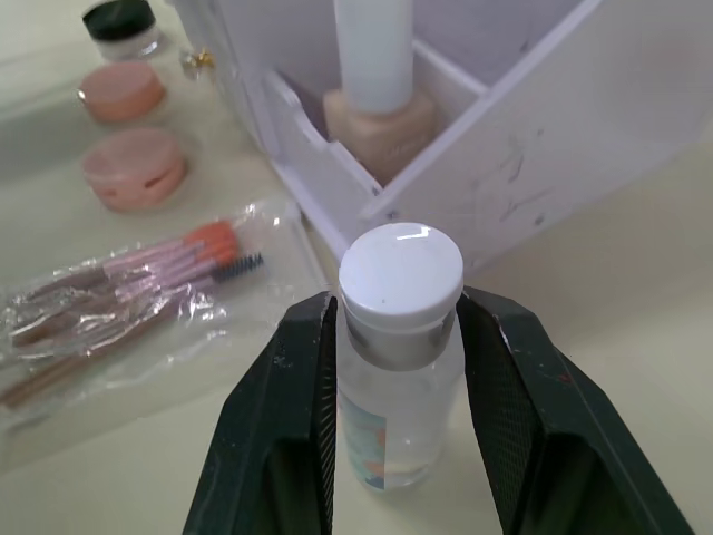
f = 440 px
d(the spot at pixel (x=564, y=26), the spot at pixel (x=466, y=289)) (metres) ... 0.09
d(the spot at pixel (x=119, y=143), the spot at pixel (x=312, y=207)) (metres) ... 0.13
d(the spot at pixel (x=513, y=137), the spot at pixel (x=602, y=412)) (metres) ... 0.10
